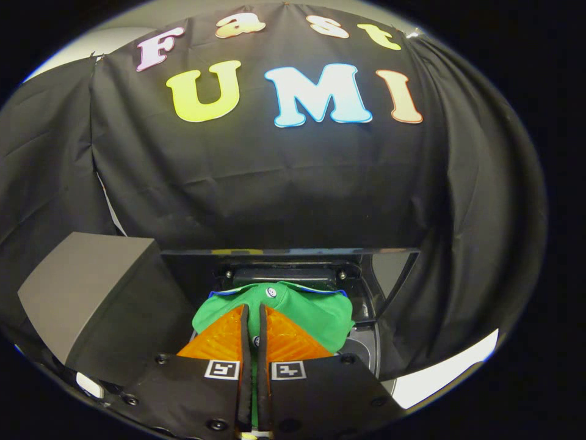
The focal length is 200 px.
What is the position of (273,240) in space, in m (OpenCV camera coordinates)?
(-0.087, 0.104, 0.881)

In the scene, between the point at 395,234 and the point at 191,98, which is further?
the point at 395,234

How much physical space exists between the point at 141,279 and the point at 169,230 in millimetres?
704

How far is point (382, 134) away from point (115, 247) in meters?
0.909

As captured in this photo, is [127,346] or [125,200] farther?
[125,200]

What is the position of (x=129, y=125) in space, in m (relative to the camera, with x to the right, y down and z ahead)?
(-0.697, -0.509, 0.564)

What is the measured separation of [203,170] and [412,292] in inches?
46.46

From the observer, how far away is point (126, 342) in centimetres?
16.7

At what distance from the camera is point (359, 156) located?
70.2 centimetres

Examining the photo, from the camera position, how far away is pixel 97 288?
17.1cm

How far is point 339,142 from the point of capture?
67.8 cm

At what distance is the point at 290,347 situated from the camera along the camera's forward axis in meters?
0.082

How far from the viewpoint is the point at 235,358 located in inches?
2.69

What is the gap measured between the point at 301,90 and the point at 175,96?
1.678ft

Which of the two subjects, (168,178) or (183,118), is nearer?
(183,118)

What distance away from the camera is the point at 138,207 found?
2.477ft

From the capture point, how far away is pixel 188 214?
0.825 m

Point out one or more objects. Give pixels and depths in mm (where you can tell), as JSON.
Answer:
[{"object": "garment", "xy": [303, 308], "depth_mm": 141}, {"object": "grey box", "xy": [96, 293]}, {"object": "lid", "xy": [290, 252]}, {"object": "washer", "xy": [365, 343], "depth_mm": 289}]
